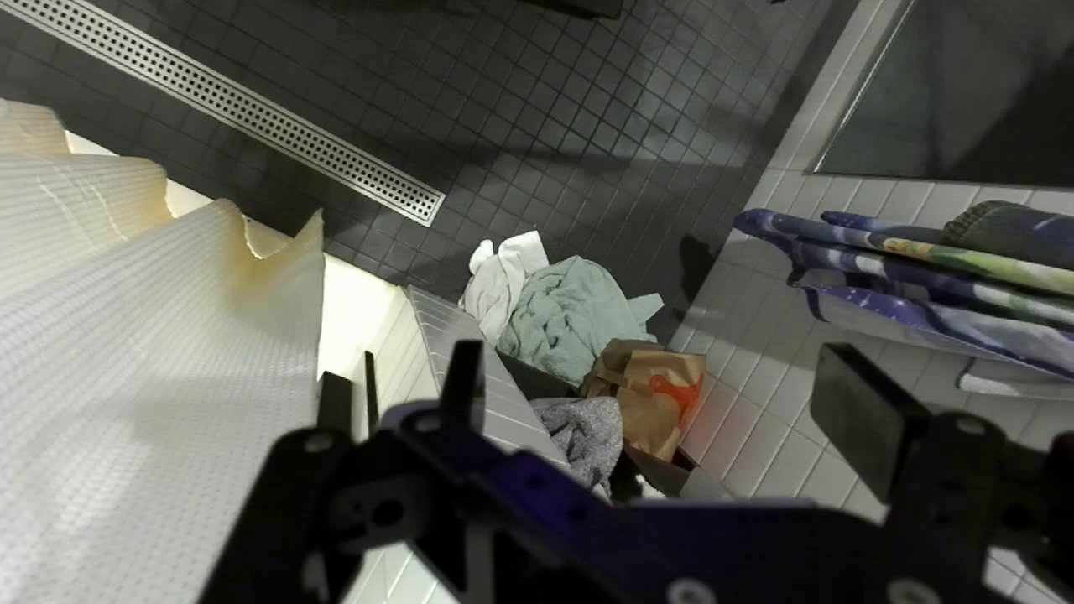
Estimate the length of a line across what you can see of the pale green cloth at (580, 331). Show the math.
Real size ≈ 25.4 cm
Edge pixels: (559, 377), (607, 273)
Size in the image = √((607 − 559)² + (377 − 273)²) = 115 px
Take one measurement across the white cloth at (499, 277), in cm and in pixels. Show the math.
Real size ≈ 12.3 cm
Edge pixels: (470, 258), (520, 291)
Size in the image = √((520 − 470)² + (291 − 258)²) = 60 px
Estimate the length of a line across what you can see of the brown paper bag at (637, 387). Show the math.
Real size ≈ 21.2 cm
Edge pixels: (593, 367), (688, 410)
Size in the image = √((688 − 593)² + (410 − 367)²) = 104 px
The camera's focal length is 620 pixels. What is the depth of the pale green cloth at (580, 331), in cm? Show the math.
Depth = focal length × real size / size in the image = 620 × 25.4 / 115 = 136.9 cm
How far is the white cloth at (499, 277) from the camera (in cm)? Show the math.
Depth = focal length × real size / size in the image = 620 × 12.3 / 60 = 127.1 cm
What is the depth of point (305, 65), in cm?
110.0
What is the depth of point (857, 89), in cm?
127.4
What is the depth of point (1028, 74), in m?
0.95
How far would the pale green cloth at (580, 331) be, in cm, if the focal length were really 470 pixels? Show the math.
Depth = focal length × real size / size in the image = 470 × 25.4 / 115 = 103.8 cm
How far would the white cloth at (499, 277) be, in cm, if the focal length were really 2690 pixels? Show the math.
Depth = focal length × real size / size in the image = 2690 × 12.3 / 60 = 551.5 cm
